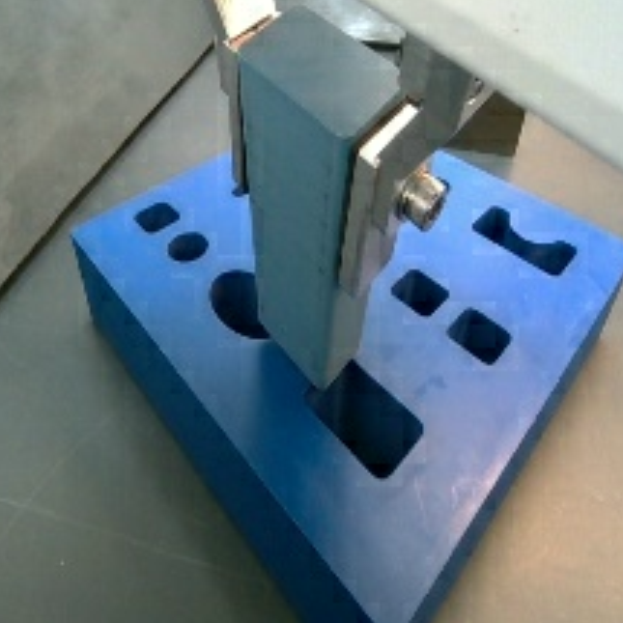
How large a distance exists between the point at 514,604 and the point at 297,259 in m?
0.144

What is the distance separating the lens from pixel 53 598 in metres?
0.181

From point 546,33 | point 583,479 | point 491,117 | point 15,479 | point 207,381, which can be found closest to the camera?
point 546,33

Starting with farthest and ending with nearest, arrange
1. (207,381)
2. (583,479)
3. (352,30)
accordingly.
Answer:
1. (352,30)
2. (583,479)
3. (207,381)

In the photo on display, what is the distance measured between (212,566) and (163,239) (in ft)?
0.438

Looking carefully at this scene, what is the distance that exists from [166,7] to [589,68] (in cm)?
59.0

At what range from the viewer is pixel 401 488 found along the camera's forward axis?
0.164 meters

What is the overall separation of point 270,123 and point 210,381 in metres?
0.095

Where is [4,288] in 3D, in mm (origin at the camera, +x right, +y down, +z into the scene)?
(-213, -12, 298)

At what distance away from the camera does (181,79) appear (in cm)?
53.5

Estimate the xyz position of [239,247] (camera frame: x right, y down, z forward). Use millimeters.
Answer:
(-40, -26, 249)

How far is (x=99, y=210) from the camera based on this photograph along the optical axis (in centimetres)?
36.3

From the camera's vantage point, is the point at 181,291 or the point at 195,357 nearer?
the point at 195,357

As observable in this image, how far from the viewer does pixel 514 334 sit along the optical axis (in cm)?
21.6

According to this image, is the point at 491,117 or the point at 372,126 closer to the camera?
the point at 372,126

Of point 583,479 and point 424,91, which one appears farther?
point 583,479

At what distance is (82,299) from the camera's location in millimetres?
294

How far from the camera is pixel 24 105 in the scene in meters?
0.344

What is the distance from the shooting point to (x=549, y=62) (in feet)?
0.218

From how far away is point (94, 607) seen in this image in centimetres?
18.1

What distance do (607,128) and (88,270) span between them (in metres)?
0.249

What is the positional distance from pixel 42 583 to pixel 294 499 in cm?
11.7

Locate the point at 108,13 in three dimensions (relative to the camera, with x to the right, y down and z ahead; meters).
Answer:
(-0.213, -0.236, 0.458)
